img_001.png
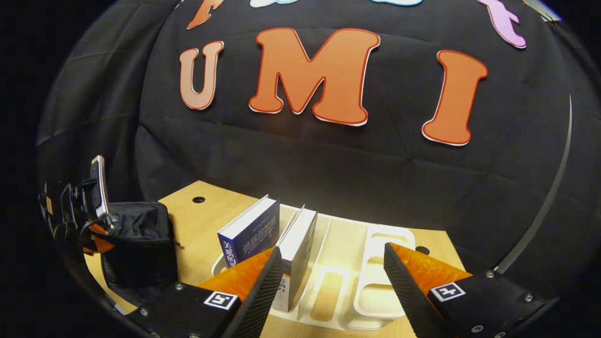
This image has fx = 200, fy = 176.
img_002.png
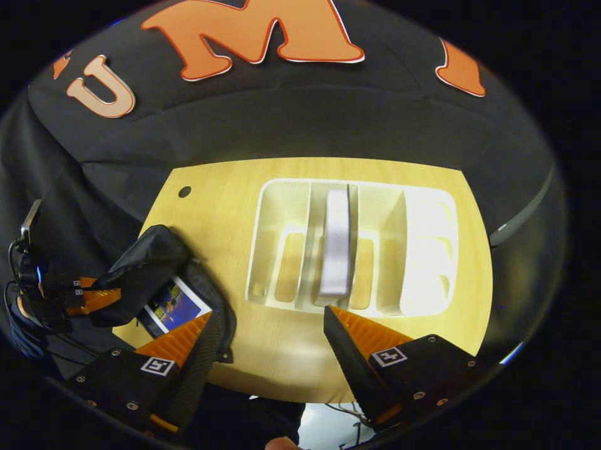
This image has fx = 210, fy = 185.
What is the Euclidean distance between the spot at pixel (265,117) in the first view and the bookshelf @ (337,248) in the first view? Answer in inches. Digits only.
18.9
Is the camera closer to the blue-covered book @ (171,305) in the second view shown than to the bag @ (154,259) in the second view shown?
no
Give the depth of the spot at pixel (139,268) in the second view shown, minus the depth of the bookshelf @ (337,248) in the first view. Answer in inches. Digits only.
-6.8
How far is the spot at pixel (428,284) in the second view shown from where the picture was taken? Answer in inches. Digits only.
10.3
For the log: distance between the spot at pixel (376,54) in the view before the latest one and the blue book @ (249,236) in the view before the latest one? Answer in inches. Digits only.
21.7
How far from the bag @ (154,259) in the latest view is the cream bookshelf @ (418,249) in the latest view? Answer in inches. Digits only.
18.1
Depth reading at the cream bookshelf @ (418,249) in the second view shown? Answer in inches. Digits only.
11.3
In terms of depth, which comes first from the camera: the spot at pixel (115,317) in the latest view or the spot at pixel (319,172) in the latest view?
spot at pixel (115,317) in the latest view
